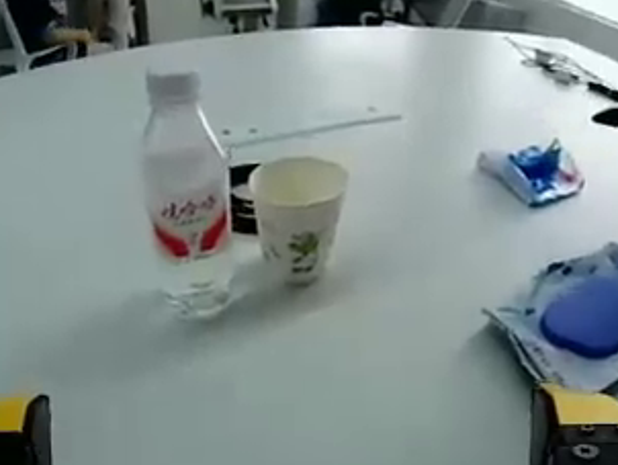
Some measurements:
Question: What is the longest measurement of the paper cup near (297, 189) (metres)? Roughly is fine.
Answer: 0.10 m.

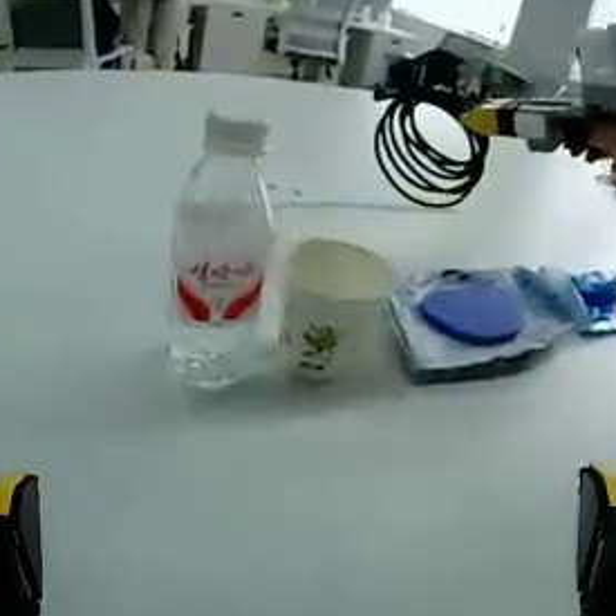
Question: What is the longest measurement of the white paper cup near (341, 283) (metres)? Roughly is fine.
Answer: 0.10 m.

